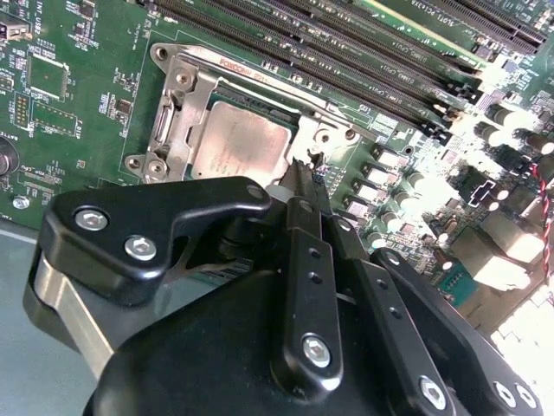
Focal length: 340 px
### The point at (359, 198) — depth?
7.2 inches

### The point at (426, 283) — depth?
4.4 inches

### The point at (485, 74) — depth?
5.5 inches

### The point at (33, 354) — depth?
5.7 inches

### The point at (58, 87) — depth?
6.1 inches

